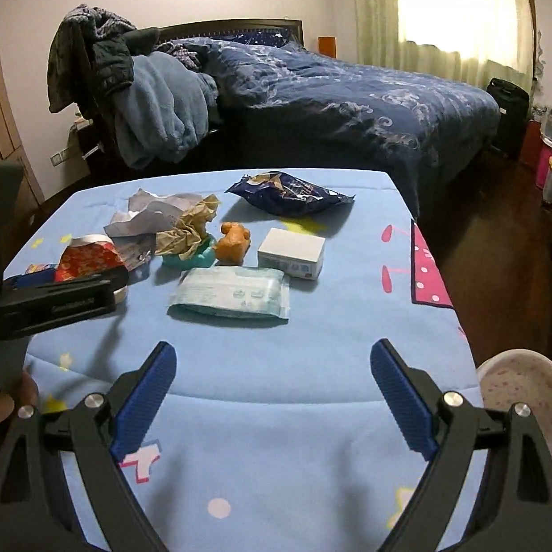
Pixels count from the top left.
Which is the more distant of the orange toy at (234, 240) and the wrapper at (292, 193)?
The wrapper is the more distant one.

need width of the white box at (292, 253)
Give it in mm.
Maybe 53 mm.

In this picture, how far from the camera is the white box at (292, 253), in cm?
21.7 cm or so.

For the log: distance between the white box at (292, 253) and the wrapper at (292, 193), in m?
Around 0.108 m, point to point.

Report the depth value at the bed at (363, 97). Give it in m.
It's 0.526 m away.

